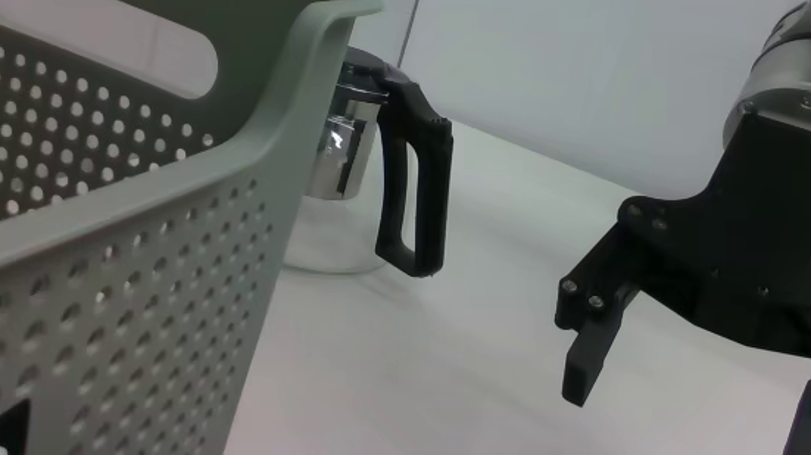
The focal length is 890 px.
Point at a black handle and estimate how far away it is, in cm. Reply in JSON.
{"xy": [409, 122], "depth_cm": 48.8}
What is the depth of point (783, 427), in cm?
50.4
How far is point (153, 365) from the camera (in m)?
0.230
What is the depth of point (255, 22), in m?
0.320
